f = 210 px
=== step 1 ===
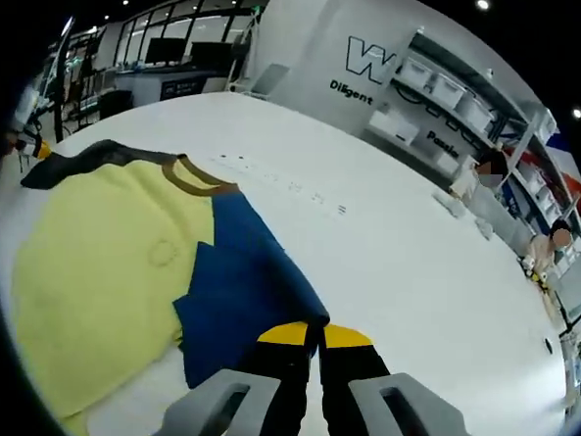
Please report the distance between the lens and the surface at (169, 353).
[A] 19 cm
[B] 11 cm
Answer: [B]
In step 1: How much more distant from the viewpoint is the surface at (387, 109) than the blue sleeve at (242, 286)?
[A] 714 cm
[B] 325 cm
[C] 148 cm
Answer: [C]
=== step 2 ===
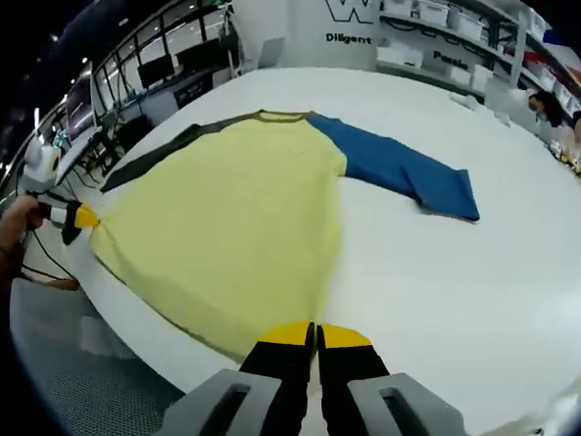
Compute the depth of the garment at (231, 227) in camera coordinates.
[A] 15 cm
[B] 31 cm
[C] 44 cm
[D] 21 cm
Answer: [D]
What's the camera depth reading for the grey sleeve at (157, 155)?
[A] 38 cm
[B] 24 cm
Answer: [A]
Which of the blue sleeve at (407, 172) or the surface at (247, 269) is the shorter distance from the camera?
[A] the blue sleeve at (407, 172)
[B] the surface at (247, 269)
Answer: [B]
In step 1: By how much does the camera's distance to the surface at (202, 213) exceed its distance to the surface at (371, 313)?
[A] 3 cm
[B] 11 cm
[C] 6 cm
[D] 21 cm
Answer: [A]
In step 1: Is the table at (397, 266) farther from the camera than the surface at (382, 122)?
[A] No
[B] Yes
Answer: [A]
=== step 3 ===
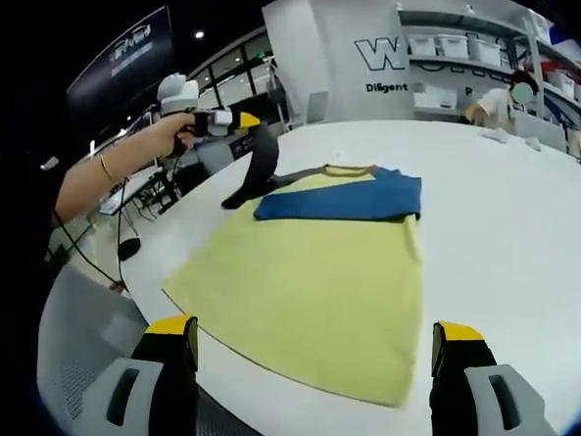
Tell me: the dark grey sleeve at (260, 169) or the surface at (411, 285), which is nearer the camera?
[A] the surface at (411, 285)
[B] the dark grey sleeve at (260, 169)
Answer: [A]
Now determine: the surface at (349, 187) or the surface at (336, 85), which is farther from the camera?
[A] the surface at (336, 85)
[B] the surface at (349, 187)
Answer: [A]
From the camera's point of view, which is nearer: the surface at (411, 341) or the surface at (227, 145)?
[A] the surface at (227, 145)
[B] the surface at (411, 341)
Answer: [B]
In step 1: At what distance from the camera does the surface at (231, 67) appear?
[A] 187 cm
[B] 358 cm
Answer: [A]
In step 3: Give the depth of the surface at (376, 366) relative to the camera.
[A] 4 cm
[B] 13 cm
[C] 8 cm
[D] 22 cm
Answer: [B]
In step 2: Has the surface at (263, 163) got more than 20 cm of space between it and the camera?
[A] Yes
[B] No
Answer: [A]
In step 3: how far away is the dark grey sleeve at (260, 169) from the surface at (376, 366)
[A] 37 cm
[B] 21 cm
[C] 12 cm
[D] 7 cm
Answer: [A]
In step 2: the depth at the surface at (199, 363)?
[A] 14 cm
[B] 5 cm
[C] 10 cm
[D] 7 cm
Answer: [A]
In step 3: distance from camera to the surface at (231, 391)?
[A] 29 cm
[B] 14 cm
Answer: [B]
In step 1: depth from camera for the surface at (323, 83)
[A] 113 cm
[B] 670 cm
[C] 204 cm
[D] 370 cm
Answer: [C]
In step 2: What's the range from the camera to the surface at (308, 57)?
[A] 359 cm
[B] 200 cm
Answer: [B]
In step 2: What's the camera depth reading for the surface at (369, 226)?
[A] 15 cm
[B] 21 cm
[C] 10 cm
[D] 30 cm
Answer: [B]
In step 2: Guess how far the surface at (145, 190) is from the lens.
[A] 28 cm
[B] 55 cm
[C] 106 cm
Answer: [A]
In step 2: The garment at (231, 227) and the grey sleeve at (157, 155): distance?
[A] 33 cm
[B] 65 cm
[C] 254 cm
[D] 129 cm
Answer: [A]
